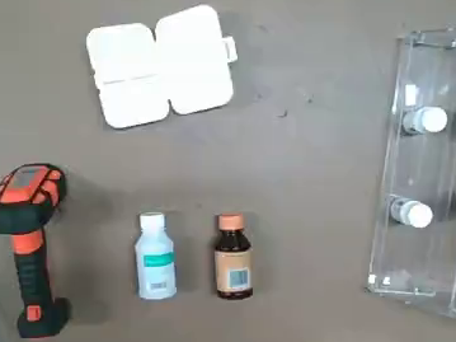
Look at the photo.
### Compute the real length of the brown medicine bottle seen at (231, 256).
10.0 centimetres.

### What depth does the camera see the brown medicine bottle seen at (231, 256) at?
57.5 centimetres.

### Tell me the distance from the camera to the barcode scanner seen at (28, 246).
51.4 centimetres.

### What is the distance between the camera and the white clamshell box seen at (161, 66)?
55.6 centimetres.

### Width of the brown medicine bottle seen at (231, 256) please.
4.3 centimetres.

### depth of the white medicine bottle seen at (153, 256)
57.1 centimetres.

